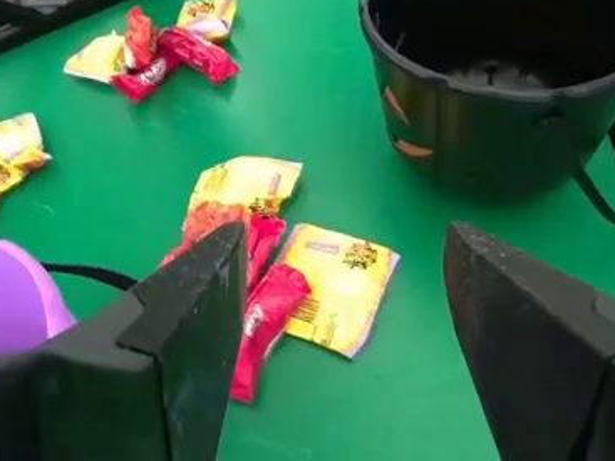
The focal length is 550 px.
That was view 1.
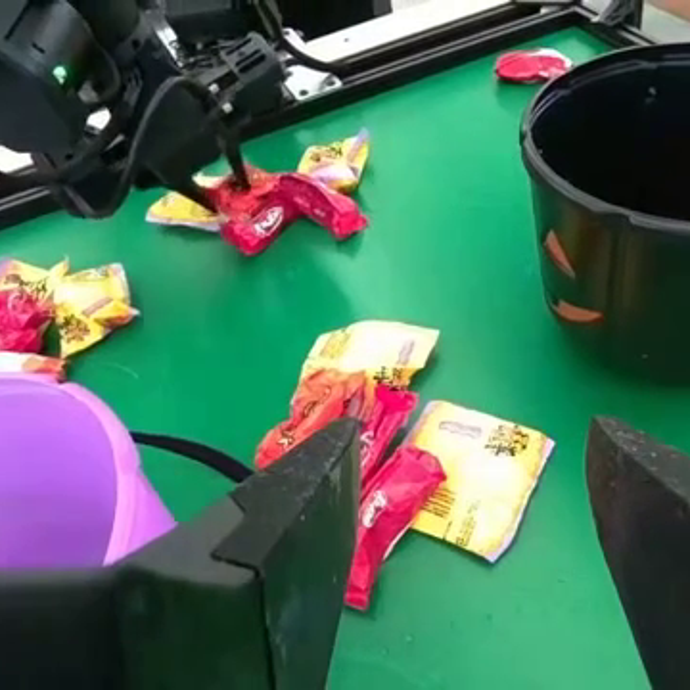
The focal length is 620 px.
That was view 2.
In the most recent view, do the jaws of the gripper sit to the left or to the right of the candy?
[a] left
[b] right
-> a
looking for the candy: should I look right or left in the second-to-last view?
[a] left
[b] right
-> a
